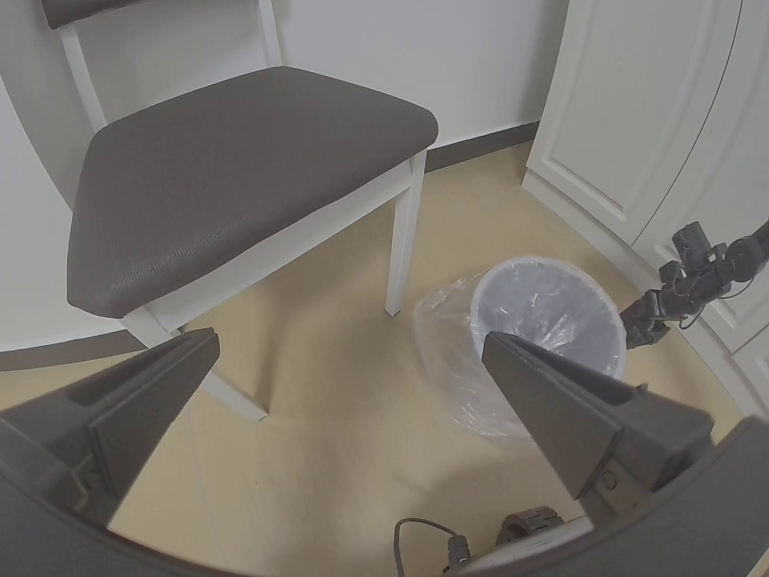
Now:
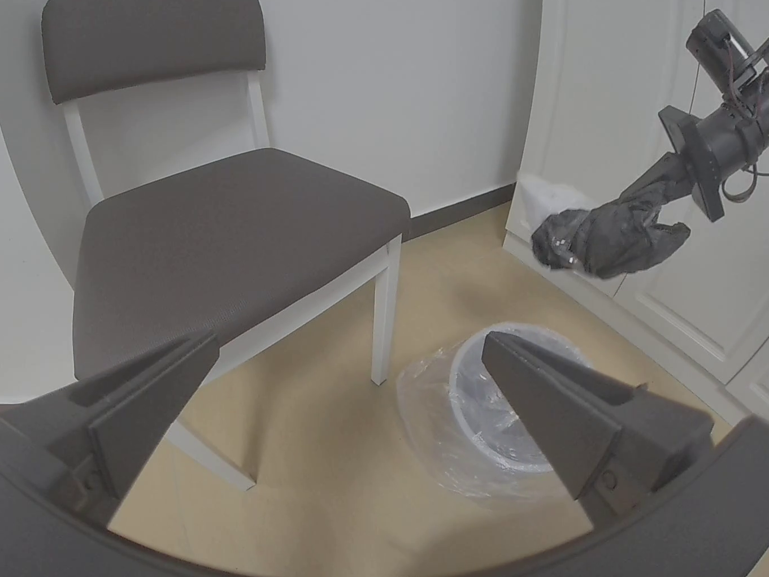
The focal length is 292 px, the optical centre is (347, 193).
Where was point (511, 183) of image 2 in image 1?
[534, 122]
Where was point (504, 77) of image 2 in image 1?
[534, 6]
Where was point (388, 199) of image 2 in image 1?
[411, 113]
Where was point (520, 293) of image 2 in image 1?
[538, 232]
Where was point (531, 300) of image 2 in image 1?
[549, 240]
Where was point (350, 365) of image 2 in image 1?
[364, 295]
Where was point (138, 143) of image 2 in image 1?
[142, 68]
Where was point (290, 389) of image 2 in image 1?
[304, 318]
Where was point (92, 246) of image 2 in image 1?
[93, 169]
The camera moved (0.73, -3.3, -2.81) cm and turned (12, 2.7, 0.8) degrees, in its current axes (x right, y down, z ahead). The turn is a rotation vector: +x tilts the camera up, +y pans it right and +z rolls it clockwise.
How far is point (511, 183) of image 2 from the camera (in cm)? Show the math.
Same point in image 1: (534, 122)
Lens distortion: too large to triangulate
Estimated depth ≈ 118.2 cm
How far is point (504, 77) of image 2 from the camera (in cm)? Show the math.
Same point in image 1: (534, 6)
Lens distortion: too large to triangulate
Estimated depth ≈ 91.2 cm
